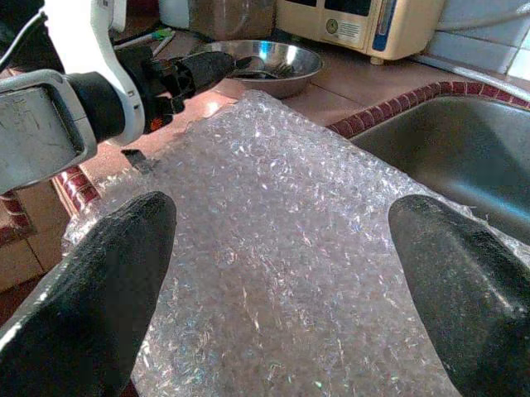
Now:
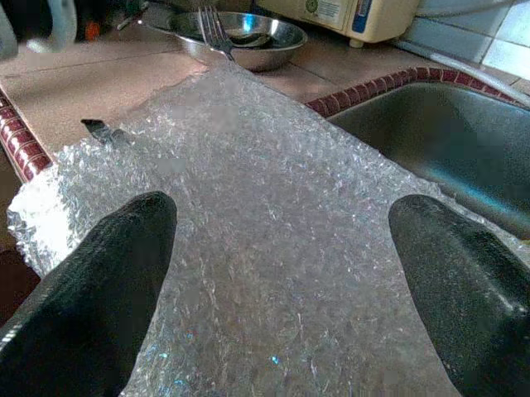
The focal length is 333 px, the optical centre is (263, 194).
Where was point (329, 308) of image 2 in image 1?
[367, 334]
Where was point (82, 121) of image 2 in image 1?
[122, 151]
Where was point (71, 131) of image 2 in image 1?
[114, 162]
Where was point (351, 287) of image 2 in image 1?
[388, 312]
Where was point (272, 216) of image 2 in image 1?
[308, 242]
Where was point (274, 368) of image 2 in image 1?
[318, 393]
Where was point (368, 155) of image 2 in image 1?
[397, 180]
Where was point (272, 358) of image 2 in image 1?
[315, 383]
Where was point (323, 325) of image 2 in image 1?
[362, 351]
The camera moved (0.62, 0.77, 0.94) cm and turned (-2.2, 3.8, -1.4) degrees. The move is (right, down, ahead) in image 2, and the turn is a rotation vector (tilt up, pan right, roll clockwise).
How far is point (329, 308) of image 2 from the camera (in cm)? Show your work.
Match in image 1: (367, 334)
Lens distortion: small
With the camera's turn undone = (367, 334) rotated by (2.2, -3.8, 1.4) degrees = (339, 319)
Disparity in y = 319 − 308 = 11 px
Pixels from centre = 319 − 194 = 125 px
Depth = (focal length × move down − pixels from centre × move ahead) / disparity = (333 × 0.77 − 125 × 0.94) / 11 = (256.41 − 117.5) / 11 = 138.91 / 11 = 12.6 cm
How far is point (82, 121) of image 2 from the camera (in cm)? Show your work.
Match in image 1: (122, 151)
Lens distortion: small
With the camera's turn undone = (122, 151) rotated by (2.2, -3.8, 1.4) degrees = (96, 133)
Disparity in x = 96 − 82 = 14 px
Pixels from centre = 96 − 263 = -167 px
Depth = (focal length × move right − pixels from centre × move ahead) / disparity = (333 × 0.62 − (-167) × 0.94) / 14 = (206.46 − (-156.98)) / 14 = 363.44 / 14 = 26.0 cm
